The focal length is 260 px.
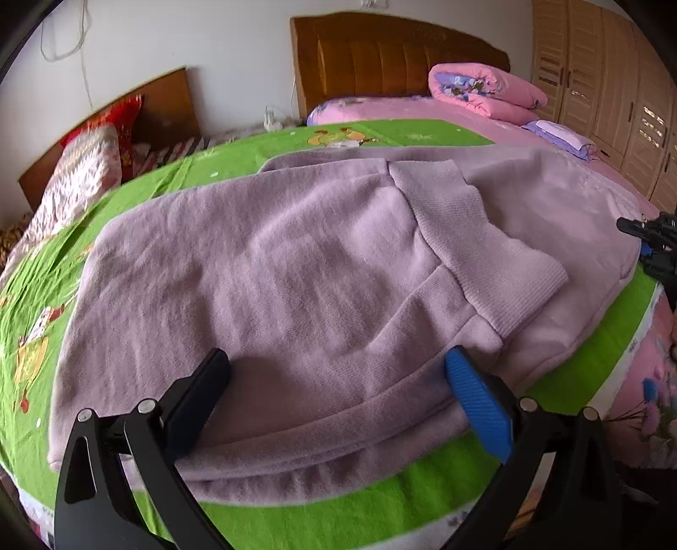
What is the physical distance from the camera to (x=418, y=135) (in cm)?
41.6

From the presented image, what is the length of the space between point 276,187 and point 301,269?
75 millimetres

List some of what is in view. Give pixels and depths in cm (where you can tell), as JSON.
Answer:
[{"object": "wardrobe", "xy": [614, 93]}, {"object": "red pillow", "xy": [110, 118]}, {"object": "ribbed cuffs", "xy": [487, 254], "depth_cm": 14.8}, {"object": "green cartoon sheet", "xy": [381, 508]}, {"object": "wooden headboard", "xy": [381, 55]}, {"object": "folded pink quilt", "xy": [482, 93], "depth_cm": 99.9}]

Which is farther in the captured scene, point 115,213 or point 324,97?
point 324,97

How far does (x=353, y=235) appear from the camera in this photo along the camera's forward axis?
164 mm

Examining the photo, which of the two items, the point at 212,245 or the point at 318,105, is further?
the point at 318,105

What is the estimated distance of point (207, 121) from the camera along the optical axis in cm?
124.2

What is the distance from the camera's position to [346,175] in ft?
0.622

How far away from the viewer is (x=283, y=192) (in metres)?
0.181

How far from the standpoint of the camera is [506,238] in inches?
6.13

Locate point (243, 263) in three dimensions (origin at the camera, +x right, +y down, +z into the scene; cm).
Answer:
(-5.6, -1.1, 15.0)

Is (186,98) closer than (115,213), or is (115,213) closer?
(115,213)

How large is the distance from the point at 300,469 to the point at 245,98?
1.735 metres

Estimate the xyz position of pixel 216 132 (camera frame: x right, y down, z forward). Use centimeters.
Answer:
(-75.0, -92.2, 131.3)

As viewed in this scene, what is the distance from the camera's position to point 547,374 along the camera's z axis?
117 mm

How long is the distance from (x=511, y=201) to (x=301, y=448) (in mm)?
262

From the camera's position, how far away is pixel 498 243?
155mm

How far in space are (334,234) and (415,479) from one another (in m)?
0.146
